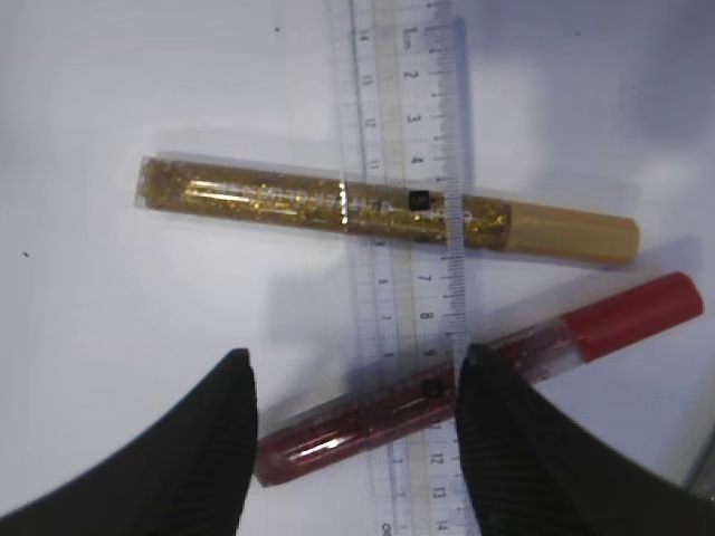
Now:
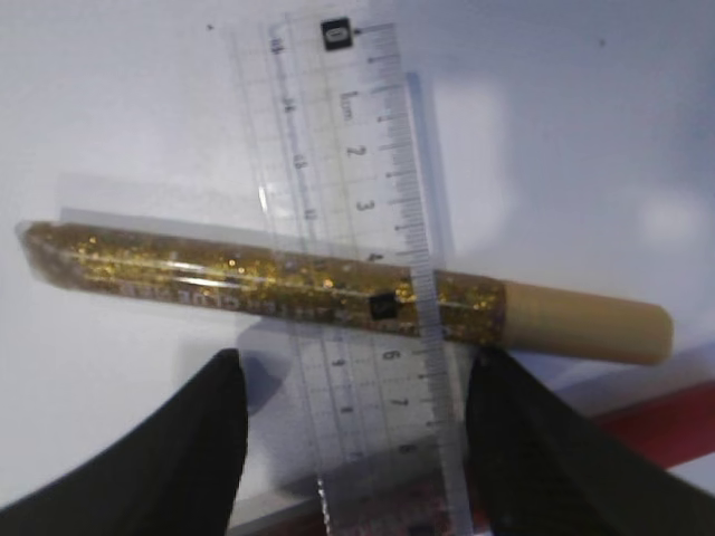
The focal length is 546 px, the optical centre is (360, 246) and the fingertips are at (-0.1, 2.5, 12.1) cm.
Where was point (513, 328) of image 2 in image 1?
[518, 239]
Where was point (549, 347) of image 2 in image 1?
[545, 254]
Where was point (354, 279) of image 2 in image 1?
[400, 199]
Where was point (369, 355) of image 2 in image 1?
[409, 261]
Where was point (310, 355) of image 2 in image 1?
[362, 265]
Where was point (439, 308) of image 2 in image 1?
[463, 224]
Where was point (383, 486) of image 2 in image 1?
[407, 375]
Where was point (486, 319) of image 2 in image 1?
[498, 232]
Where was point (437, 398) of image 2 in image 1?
[455, 295]
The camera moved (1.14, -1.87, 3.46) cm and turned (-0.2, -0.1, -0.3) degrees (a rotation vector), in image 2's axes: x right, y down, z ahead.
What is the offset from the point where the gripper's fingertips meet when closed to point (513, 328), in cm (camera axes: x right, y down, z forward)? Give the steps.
In image 1: (518, 239)
Lens distortion: small
Corrected for the turn = (518, 239) rotated by (0.2, 0.1, 0.3) degrees = (519, 238)
Disparity in y = 238 - 328 = -90 px
Pixels from centre = 238 - 246 = -8 px
Depth = (focal length * move down - pixels from centre * move ahead) / disparity = (546 * (-1.87) - (-8) * 3.46) / (-90) = (-1021.02 - (-27.68)) / (-90) = -993.34 / (-90) = 11.0 cm
Right of the camera = (x - centre x) * depth / focal length = (513 - 360) * 11.0 / 546 = 3.1 cm
Down from the camera = (y - centre y) * depth / focal length = (328 - 246) * 11.0 / 546 = 1.7 cm
From the fingertips = (right, down, depth) - fingertips = (3.1, 1.7, 11.0) - (-0.1, 2.5, 12.1) = (3.2, -0.8, -1.1) cm
Would the fingertips close on that exact spot? maybe
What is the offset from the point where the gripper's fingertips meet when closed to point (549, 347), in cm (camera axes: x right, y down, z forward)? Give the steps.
In image 1: (545, 254)
Lens distortion: small
Corrected for the turn = (545, 254) rotated by (0.2, 0.1, 0.3) degrees = (546, 253)
Disparity in y = 253 - 347 = -94 px
Pixels from centre = 253 - 246 = 7 px
Depth = (focal length * move down - pixels from centre * move ahead) / disparity = (546 * (-1.87) - 7 * 3.46) / (-94) = (-1021.02 - 24.22) / (-94) = -1045.24 / (-94) = 11.1 cm
Right of the camera = (x - centre x) * depth / focal length = (549 - 360) * 11.1 / 546 = 3.8 cm
Down from the camera = (y - centre y) * depth / focal length = (347 - 246) * 11.1 / 546 = 2.1 cm
From the fingertips = (right, down, depth) - fingertips = (3.8, 2.1, 11.1) - (-0.1, 2.5, 12.1) = (3.9, -0.4, -1.0) cm
Would the fingertips close on that exact spot? maybe
